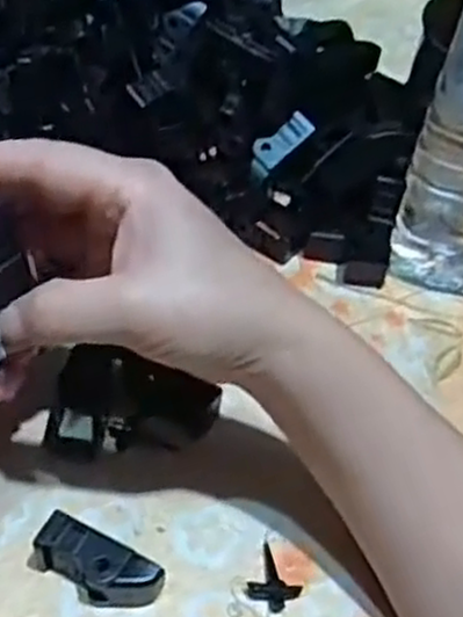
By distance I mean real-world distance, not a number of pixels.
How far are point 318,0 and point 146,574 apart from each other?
0.479 metres

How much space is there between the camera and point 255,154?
1.628ft

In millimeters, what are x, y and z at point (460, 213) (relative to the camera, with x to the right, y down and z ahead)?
(129, -53, 507)

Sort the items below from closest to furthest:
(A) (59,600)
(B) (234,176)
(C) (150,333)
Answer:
(C) (150,333) < (A) (59,600) < (B) (234,176)

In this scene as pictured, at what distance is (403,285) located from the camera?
47.2 centimetres

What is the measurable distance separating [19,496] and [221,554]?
3.45 inches

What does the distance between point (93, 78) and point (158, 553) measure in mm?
274

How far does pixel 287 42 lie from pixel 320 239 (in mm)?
147

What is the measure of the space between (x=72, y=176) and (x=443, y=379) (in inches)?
8.72

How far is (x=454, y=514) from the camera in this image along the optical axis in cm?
30.5

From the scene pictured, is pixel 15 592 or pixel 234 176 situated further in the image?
pixel 234 176

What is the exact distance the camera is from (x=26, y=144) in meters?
0.297

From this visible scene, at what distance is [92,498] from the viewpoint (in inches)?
14.33

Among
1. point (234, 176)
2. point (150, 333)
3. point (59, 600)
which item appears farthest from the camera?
point (234, 176)

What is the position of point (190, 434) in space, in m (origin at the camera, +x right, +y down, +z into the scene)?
(-0.018, 0.057, 0.394)

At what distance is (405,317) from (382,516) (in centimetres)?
16.2

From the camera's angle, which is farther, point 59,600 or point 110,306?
point 59,600

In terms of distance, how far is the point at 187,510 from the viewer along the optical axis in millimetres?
367

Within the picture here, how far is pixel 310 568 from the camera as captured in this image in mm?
352

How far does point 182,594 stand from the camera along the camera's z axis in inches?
13.27

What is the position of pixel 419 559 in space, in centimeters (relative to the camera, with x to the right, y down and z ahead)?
(6.9, 9.2, 31.7)

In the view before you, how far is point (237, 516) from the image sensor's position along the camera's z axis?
36.6 cm
